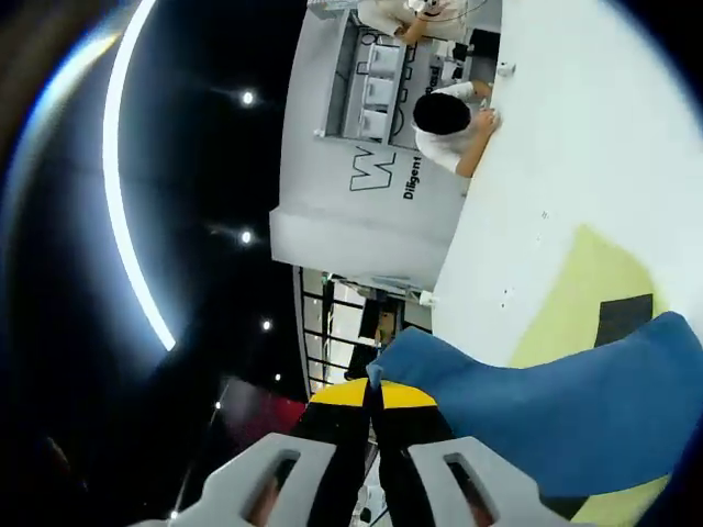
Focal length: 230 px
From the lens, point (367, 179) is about 2469 millimeters away.
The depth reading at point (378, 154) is 2307 millimeters.
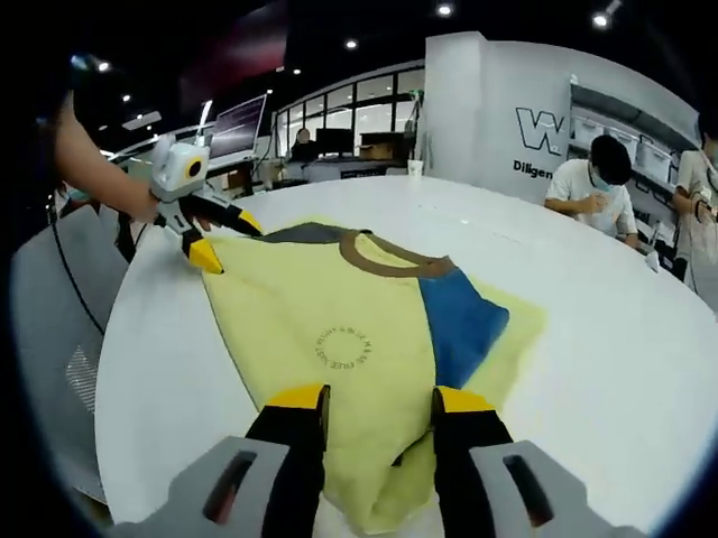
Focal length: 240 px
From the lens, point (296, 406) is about 86 millimeters away.
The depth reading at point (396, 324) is 172 millimeters.
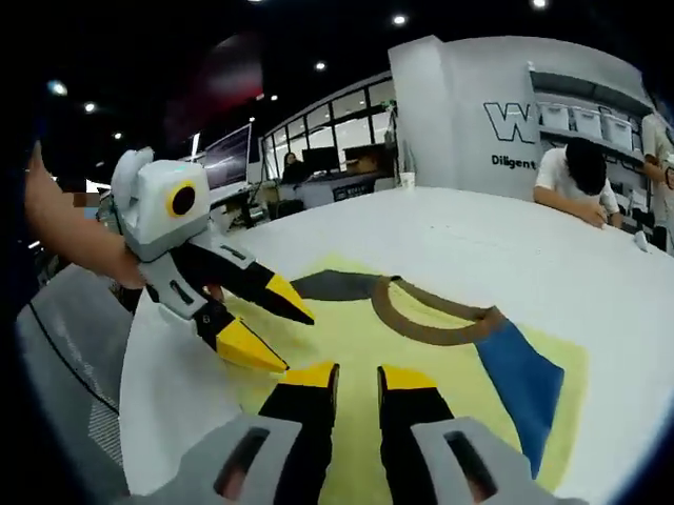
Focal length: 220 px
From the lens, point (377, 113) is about 3149 millimeters away.
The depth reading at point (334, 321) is 220 millimeters.
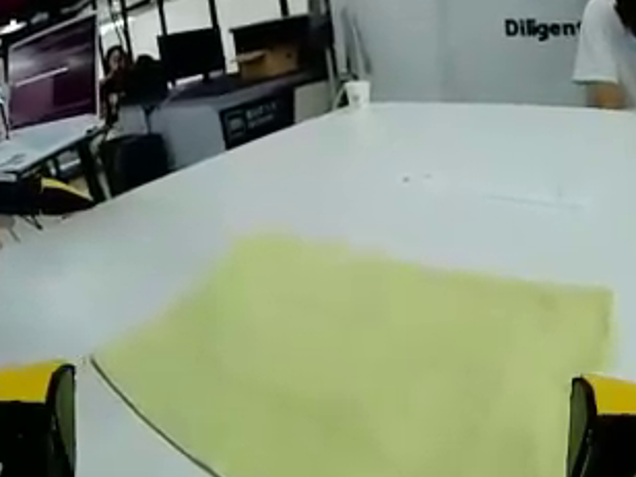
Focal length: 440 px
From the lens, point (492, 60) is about 2360 millimeters away.
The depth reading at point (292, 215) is 572 millimeters.
